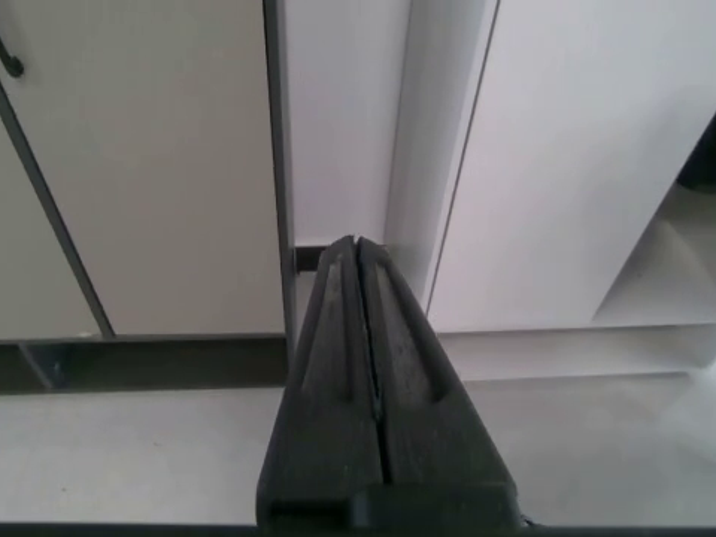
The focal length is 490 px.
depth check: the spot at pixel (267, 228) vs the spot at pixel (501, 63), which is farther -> the spot at pixel (267, 228)
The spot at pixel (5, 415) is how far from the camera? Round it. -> about 67 cm
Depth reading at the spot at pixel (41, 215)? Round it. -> about 49 cm
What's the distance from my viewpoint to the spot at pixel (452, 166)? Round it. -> about 51 cm
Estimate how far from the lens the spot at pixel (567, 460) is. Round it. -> about 71 cm
